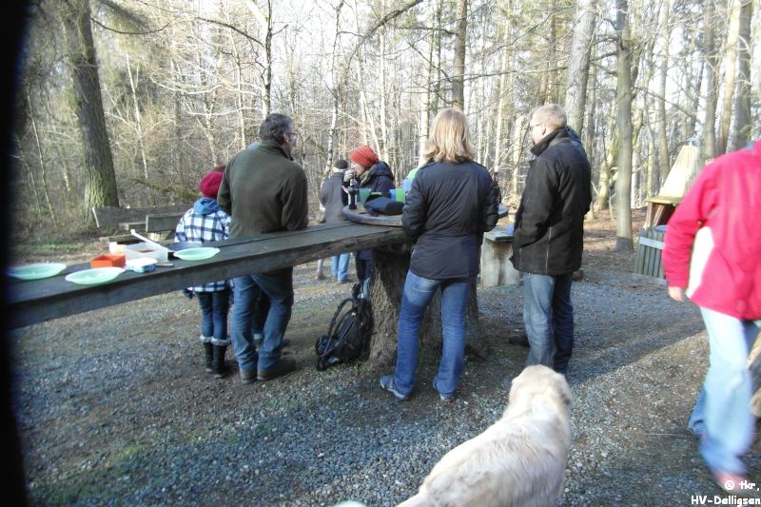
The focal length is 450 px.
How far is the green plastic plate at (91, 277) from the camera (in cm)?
211.7
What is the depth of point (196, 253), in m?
2.592
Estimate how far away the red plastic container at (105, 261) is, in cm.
230.7
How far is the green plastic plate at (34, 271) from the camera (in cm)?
226.0
